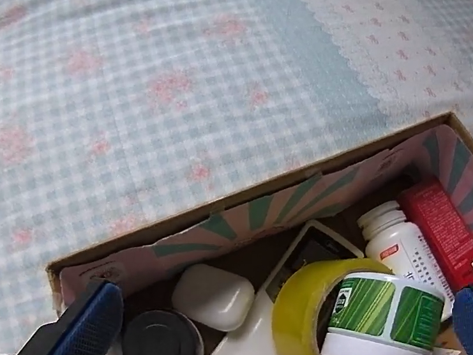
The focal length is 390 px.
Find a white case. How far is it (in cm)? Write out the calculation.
Position in the image: (213, 295)
Edges: (177, 282), (249, 311)
Size in pixels = √((249 - 177)² + (311 - 282)²) = 78 px
Physical size ≈ 5.6 cm
Distance from the camera = focal length · physical size / size in pixels = 390 · 5.6 / 78 = 28.0 cm
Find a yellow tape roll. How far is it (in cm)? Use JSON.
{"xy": [299, 318], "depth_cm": 23.8}
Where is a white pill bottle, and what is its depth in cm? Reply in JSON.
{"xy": [401, 244], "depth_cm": 29.8}
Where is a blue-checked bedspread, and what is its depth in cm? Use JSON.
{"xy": [162, 69], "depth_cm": 38.9}
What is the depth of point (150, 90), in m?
0.373
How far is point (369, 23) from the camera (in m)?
0.483
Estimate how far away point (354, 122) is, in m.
0.399
